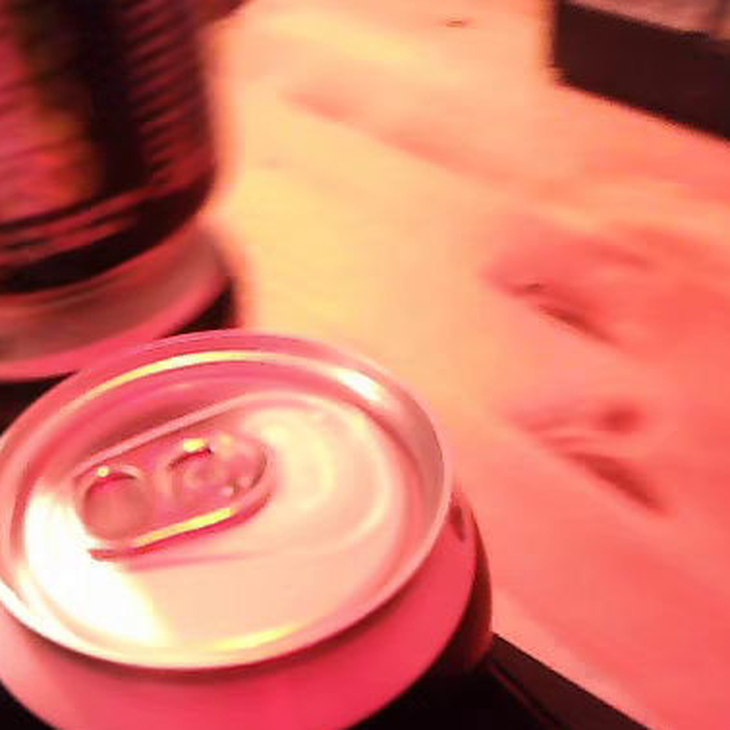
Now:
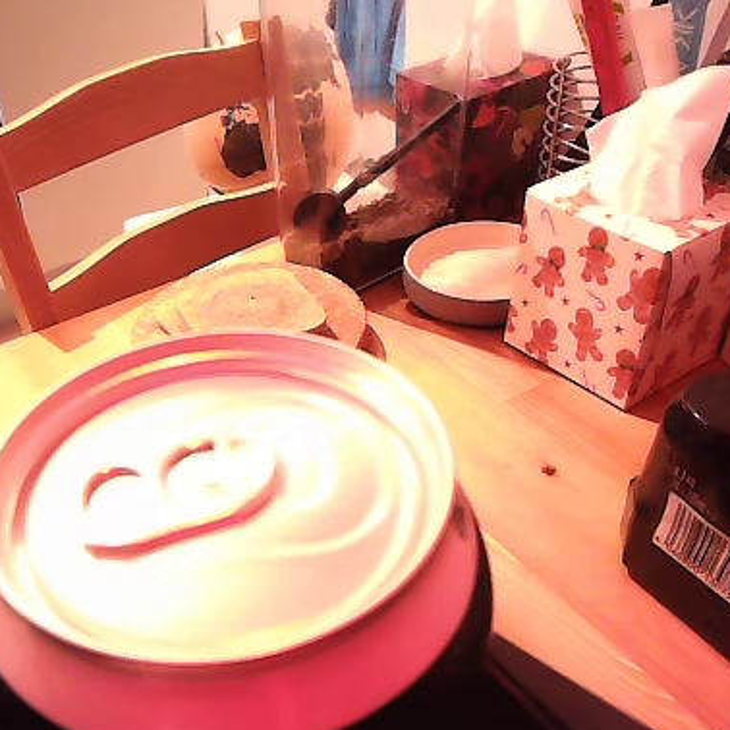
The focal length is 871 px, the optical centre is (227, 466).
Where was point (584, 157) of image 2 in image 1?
out of view
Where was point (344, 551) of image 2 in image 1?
moved
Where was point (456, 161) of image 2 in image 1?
out of view
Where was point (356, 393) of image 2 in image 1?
moved
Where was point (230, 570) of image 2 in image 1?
moved
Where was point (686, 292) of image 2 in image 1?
out of view
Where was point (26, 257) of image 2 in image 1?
out of view
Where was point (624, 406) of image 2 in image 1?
out of view
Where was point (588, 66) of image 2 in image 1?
out of view
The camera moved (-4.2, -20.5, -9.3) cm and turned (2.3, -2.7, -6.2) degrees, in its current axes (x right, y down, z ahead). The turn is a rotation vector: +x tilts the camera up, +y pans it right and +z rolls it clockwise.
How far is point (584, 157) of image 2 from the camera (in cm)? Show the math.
Match in image 1: out of view, so can't triangulate
Depth ≈ 74.6 cm
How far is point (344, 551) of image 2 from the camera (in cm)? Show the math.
Match in image 1: it moved, so can't triangulate
Depth ≈ 9.3 cm
